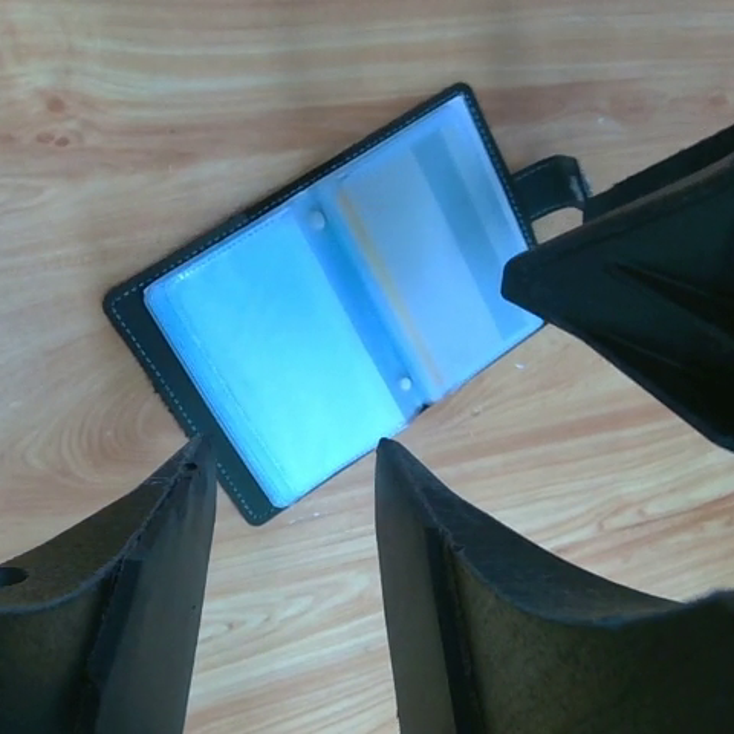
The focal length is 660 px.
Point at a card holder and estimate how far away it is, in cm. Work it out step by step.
Location: (321, 317)
Edges: (175, 413), (518, 208)
Size in pixels = sqrt((518 - 175)**2 + (413 - 208)**2) = 400 px
Physical size ~ 15.3 cm
Distance = focal length * physical size / size in pixels = 660 * 15.3 / 400 = 25.2 cm
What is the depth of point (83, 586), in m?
0.069
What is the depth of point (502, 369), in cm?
27.9
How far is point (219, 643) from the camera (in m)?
0.262
